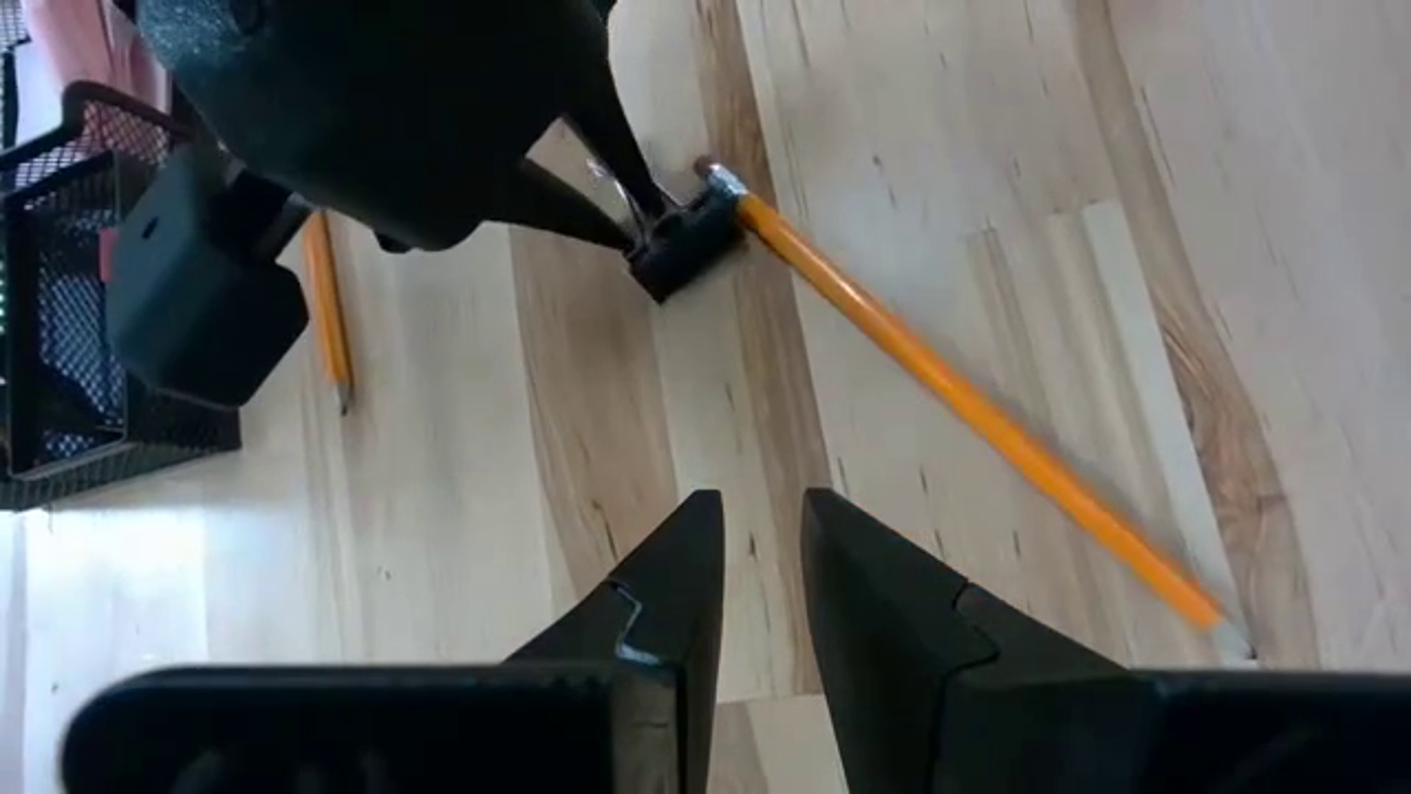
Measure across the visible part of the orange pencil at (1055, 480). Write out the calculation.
True span: about 19.2 cm
Opposite edges: (703, 163), (1249, 654)
Span in pixels = sqrt((1249 - 703)^2 + (654 - 163)^2) = 734 px
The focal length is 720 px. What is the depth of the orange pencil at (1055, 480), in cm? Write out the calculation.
Depth = focal length * true span / span in pixels = 720 * 19.2 / 734 = 18.8 cm
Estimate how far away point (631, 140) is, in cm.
18.5
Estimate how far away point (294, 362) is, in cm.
25.2
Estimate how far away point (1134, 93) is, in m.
0.189
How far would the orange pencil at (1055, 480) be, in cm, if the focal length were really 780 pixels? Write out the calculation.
Depth = focal length * true span / span in pixels = 780 * 19.2 / 734 = 20.4 cm
